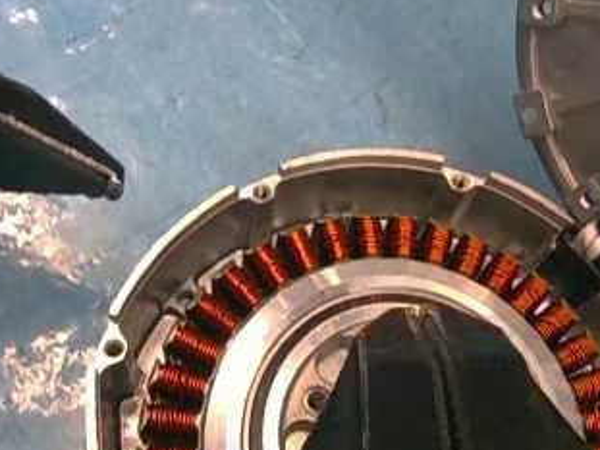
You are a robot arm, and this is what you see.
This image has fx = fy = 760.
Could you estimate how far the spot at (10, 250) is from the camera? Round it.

15 cm.

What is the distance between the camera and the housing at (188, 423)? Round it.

11 cm.

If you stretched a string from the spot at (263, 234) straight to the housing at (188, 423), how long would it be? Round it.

4 cm.

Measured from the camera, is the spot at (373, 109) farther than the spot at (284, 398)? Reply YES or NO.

YES.

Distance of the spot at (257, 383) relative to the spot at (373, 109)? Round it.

8 cm.

